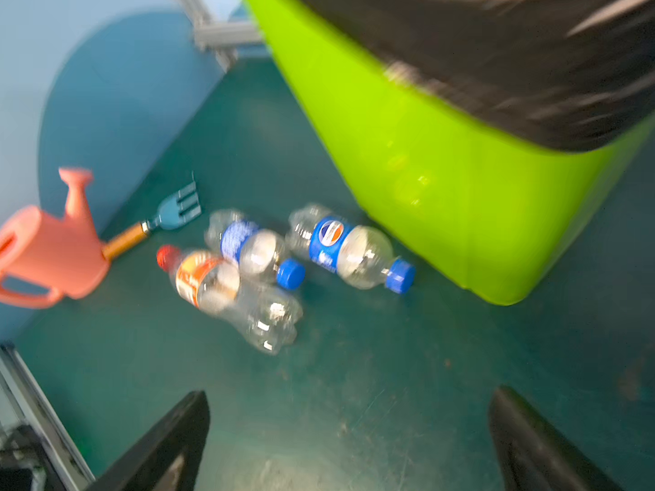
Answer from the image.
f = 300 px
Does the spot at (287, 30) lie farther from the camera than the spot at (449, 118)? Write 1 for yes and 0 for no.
1
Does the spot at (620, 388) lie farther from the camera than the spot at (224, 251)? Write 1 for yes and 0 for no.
0
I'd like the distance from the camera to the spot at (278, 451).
That's 12.3 inches.
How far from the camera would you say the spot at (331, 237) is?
I'd say 13.2 inches.
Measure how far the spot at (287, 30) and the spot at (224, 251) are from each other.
The distance is about 10.8 inches.
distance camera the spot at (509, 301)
Roughly 11.2 inches.
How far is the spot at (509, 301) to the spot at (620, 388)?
It's about 3.8 inches.
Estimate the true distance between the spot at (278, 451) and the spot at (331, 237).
8.2 inches or so.
